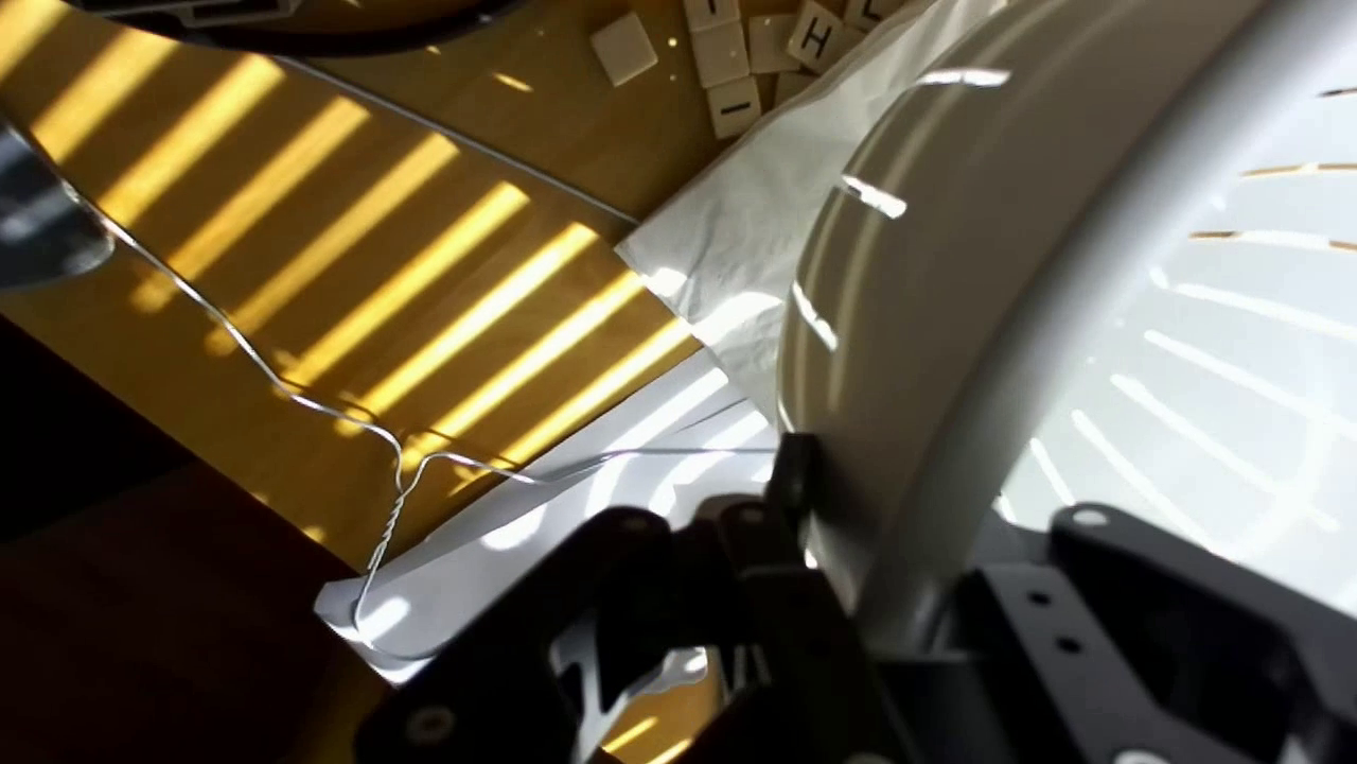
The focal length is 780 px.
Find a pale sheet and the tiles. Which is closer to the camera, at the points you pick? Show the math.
Pale sheet: pixel (477, 573), depth ≈ 36.2 cm
Tiles: pixel (734, 109), depth ≈ 28.6 cm
Compare the depths: 28.6 < 36.2
Closer: tiles
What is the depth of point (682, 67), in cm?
27.8
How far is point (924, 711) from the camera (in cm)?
8.8
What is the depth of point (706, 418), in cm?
34.5
